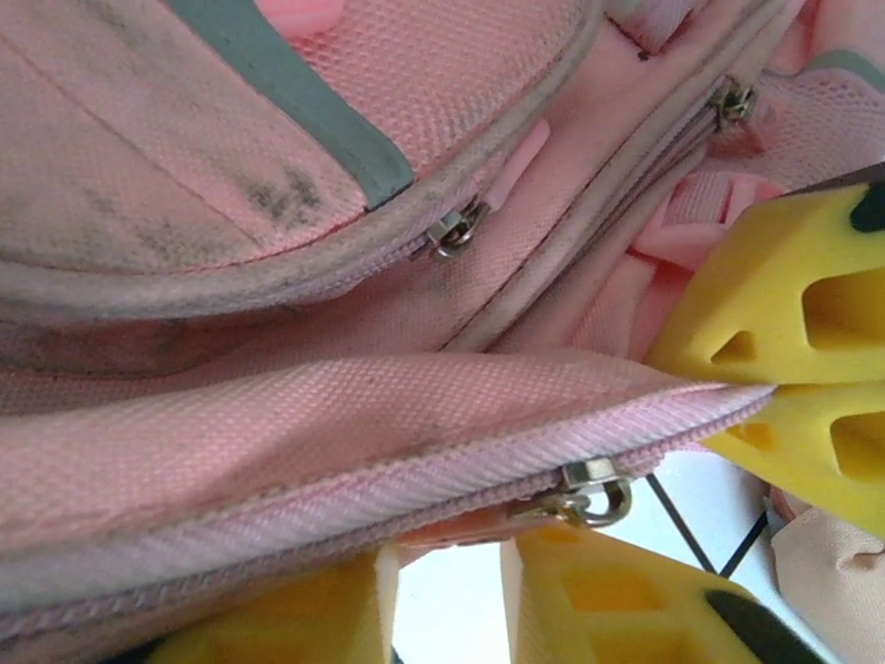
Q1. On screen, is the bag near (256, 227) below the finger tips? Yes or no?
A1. no

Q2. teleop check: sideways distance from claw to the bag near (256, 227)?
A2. left: 25 mm

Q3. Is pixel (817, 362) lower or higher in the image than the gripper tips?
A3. higher

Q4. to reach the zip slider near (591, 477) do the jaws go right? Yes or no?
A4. yes

